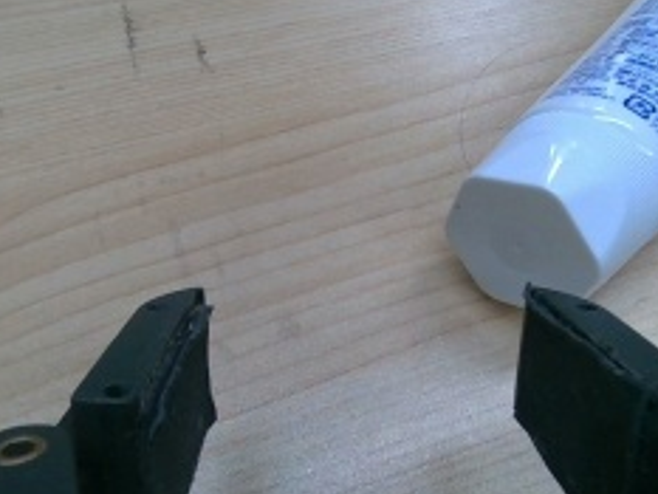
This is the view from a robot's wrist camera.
the depth at the white cap?
(1) 11.6 cm
(2) 7.3 cm
(3) 18.5 cm
Answer:
(1) 11.6 cm
Tell me if the white cap would slide into a 3 cm opening without touching the sides.
(1) No
(2) Yes
Answer:
(1) No
